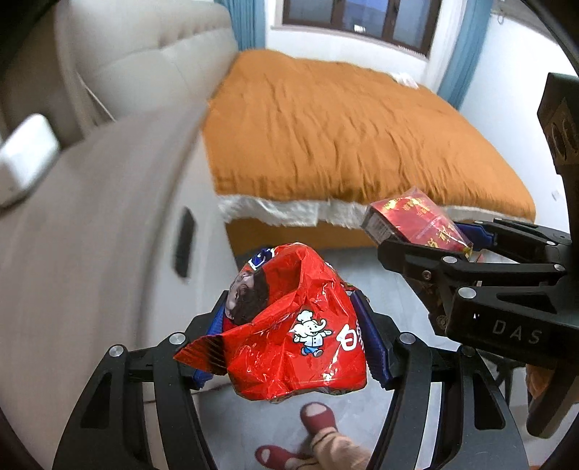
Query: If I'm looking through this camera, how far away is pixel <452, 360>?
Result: Roughly 58 mm.
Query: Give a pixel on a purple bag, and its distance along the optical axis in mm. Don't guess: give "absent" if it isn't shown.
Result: absent
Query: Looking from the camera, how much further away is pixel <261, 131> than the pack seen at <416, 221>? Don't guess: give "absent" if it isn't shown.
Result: Roughly 530 mm.
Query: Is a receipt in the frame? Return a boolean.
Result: False
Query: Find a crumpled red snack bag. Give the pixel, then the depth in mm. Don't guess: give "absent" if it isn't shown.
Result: <293, 333>, 75 mm
